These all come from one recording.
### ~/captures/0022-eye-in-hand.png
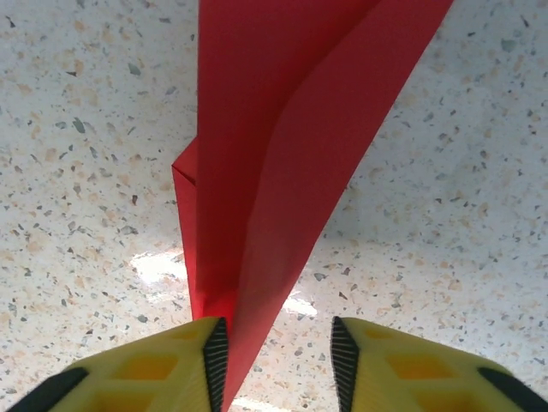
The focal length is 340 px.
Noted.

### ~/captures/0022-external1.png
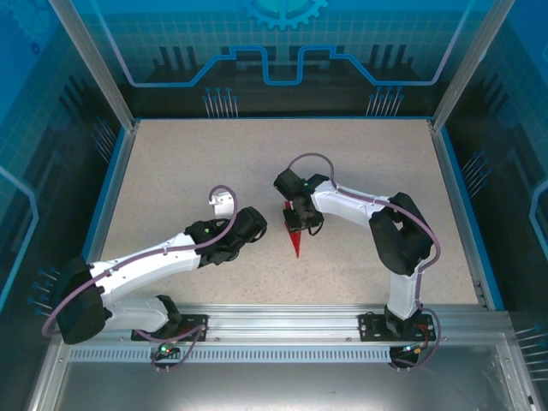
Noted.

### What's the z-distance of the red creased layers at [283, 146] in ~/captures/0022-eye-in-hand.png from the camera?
It's about 0.104 m away.

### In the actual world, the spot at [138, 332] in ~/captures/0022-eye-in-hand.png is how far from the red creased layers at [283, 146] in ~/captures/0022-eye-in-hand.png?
My estimate is 0.093 m.

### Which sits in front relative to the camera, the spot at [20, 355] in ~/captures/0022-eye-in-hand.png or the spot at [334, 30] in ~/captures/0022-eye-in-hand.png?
the spot at [334, 30] in ~/captures/0022-eye-in-hand.png

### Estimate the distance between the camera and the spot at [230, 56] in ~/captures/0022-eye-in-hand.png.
0.098 m, roughly.

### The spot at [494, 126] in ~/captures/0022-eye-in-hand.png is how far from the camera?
0.108 m, roughly.

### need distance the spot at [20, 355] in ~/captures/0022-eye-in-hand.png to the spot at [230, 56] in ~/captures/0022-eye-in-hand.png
Best guess: 0.144 m.

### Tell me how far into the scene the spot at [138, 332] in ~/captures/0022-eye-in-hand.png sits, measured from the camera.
I'd say 0.132 m.

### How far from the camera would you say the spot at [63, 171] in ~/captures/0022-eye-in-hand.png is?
0.114 m or so.

